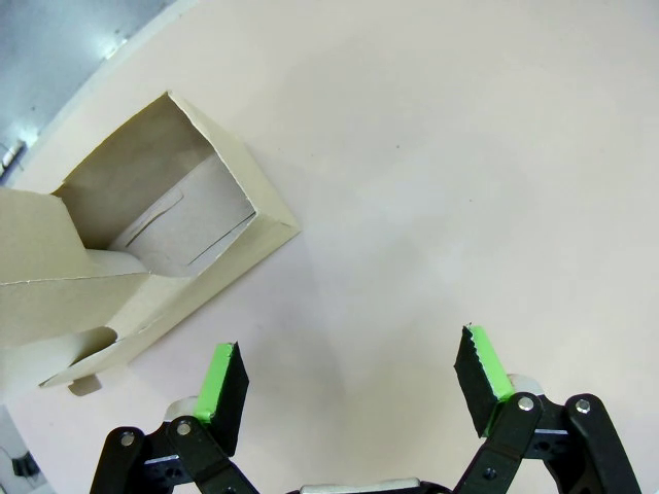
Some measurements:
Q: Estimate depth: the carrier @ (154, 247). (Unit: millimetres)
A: 260 mm
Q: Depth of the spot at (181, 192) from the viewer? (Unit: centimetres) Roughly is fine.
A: 26 cm
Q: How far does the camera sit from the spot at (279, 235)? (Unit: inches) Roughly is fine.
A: 9 in
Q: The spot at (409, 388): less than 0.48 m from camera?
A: yes
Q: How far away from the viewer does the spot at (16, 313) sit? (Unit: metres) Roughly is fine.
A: 0.12 m
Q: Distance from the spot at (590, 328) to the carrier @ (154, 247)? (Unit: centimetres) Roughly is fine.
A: 32 cm
